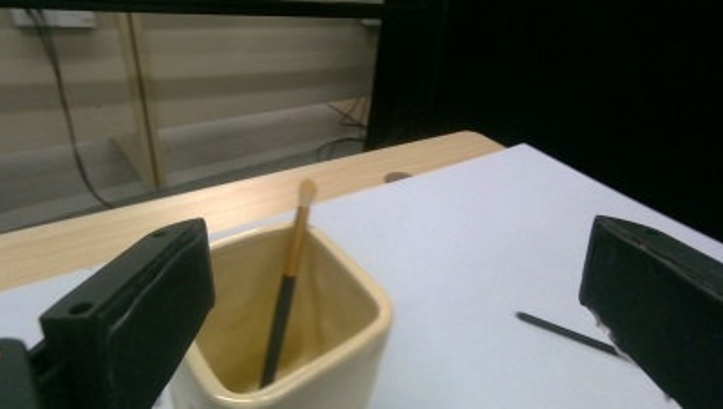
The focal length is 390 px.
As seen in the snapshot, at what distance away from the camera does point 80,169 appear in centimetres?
126.0

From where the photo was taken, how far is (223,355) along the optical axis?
21.4 cm

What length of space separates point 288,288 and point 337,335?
0.141 feet

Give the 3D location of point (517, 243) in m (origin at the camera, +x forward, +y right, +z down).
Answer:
(0.408, 0.163, 0.041)

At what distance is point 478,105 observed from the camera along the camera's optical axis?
1.321 m

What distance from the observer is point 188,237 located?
7.6 centimetres

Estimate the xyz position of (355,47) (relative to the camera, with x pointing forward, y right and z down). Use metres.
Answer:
(1.731, -0.029, -0.692)

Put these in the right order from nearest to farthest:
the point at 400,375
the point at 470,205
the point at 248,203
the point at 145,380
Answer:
the point at 145,380 → the point at 400,375 → the point at 248,203 → the point at 470,205

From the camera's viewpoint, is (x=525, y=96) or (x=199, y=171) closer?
(x=525, y=96)

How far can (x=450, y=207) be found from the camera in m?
0.444

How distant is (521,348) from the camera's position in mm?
298

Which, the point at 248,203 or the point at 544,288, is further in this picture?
the point at 248,203

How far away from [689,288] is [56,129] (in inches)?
56.32

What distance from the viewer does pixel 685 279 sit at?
6.6 centimetres

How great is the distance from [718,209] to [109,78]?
1597 millimetres

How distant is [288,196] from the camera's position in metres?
0.447

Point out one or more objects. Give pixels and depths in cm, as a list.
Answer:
- orange-handled brush (286, 281): 19.2 cm

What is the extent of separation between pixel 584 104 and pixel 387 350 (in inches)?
39.44
